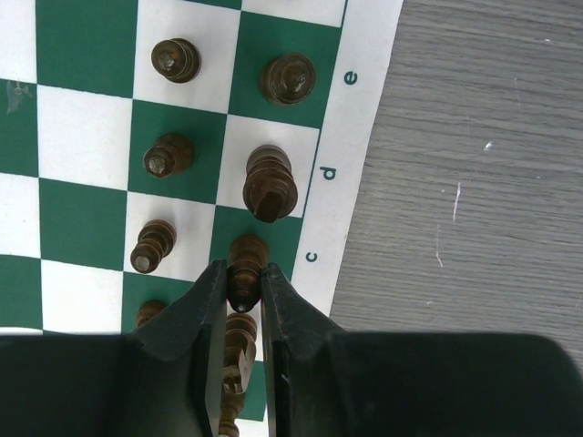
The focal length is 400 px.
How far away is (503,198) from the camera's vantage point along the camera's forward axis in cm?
17.5

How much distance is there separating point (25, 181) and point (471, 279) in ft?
0.65

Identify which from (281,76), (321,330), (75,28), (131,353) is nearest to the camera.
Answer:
(131,353)

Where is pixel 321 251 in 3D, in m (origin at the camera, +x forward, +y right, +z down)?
(0.174, 0.012, 0.014)

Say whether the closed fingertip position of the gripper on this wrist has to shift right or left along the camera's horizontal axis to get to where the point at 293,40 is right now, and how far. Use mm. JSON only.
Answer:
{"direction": "right", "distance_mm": 19}

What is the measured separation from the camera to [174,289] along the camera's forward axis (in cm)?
17.3

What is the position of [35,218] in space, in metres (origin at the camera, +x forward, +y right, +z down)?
(0.156, -0.109, 0.000)

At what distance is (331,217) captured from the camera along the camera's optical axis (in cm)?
16.9

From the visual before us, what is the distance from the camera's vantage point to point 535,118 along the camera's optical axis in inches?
6.51

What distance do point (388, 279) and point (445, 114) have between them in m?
0.07

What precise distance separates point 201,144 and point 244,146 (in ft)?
0.06

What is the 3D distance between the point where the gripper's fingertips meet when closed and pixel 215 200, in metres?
0.03

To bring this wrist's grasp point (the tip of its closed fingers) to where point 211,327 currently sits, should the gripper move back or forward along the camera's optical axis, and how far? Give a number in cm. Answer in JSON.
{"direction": "back", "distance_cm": 6.2}

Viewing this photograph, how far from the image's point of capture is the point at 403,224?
17.4 centimetres

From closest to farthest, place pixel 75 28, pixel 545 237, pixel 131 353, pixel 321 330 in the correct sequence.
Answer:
1. pixel 131 353
2. pixel 321 330
3. pixel 75 28
4. pixel 545 237

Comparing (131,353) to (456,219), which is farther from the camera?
(456,219)

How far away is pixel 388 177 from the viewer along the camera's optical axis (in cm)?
16.7

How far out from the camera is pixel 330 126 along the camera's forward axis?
0.515ft

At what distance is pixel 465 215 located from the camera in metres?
0.17

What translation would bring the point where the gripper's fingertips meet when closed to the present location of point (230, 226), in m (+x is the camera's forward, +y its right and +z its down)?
(0.018, -0.007, -0.017)

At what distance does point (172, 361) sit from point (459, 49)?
0.15 metres

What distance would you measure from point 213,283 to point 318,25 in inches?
3.94

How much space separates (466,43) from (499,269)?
9.8cm

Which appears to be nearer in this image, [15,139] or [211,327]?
[211,327]

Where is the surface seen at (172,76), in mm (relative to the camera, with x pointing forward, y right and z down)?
(129, -40, -48)

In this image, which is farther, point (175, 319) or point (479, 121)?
point (479, 121)

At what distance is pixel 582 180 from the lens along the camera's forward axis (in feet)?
0.58
